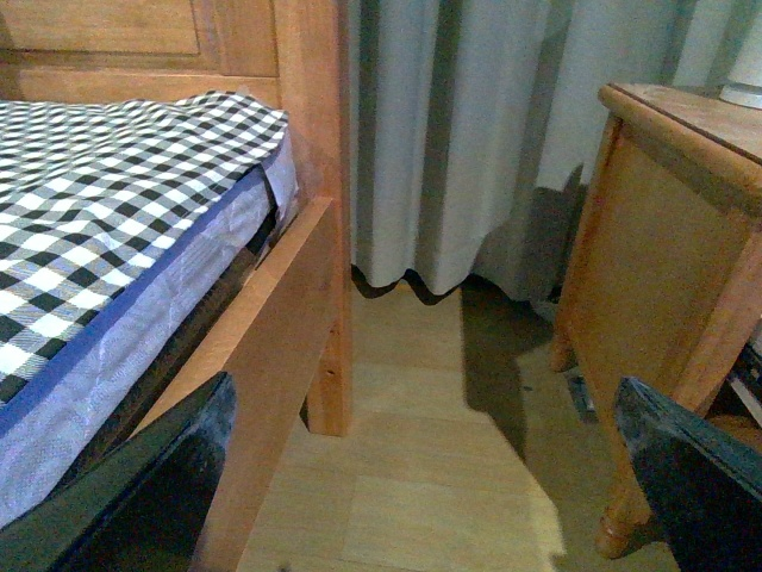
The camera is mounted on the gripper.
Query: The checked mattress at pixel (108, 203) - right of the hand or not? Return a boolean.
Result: false
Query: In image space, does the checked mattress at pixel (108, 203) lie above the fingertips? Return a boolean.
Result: true
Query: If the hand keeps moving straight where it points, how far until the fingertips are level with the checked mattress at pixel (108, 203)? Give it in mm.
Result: 170 mm
